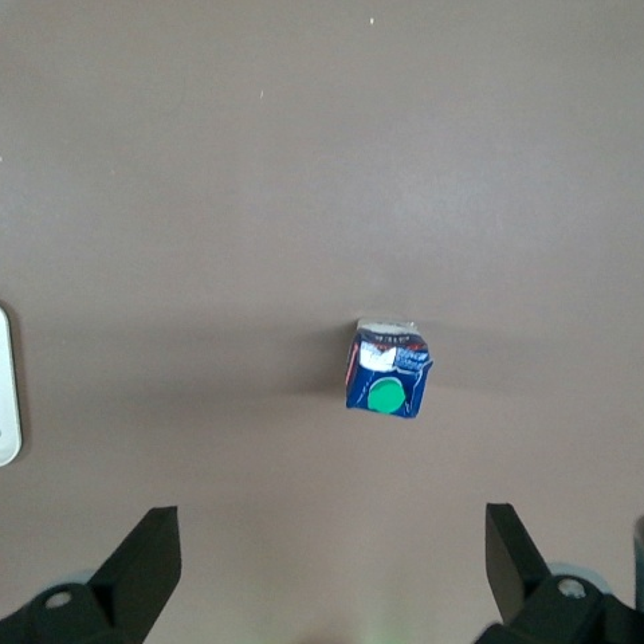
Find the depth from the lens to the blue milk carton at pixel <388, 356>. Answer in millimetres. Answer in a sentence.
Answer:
It's about 487 mm away.
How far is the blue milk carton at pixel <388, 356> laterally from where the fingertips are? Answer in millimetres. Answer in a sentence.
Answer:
That's 34 mm right.
